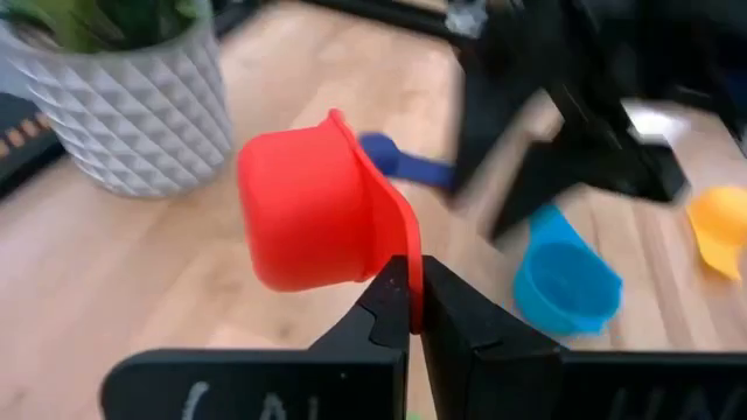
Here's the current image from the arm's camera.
A point further along the ray from the light blue cup at [566, 284] past the red measuring cup at [330, 219] lies on which side of the red measuring cup at [330, 219], right or left?
(a) right
(b) left
Answer: b
If the photo were rotated 180 degrees, would the red measuring cup at [330, 219] be to the left or right of the light blue cup at [566, 284]?
(a) left
(b) right
Answer: b
